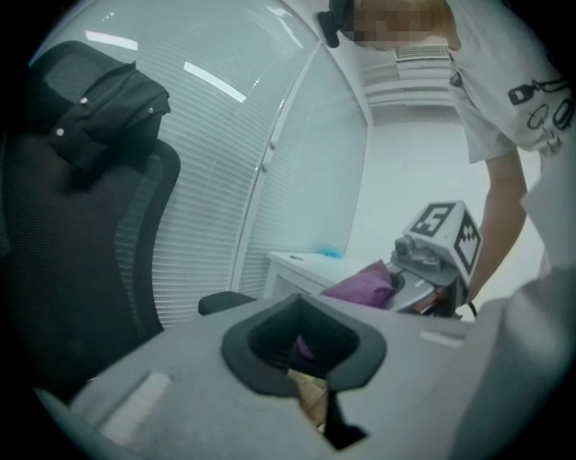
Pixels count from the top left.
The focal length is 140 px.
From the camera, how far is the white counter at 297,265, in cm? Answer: Around 48.1 centimetres.
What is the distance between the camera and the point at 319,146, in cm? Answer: Around 75.6 centimetres.
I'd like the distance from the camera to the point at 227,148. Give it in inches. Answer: Around 16.1 inches.
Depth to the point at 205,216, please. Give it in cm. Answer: Around 40.7 centimetres.
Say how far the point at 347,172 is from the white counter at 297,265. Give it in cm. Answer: Around 98.1 centimetres.
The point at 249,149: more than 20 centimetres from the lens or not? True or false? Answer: True.
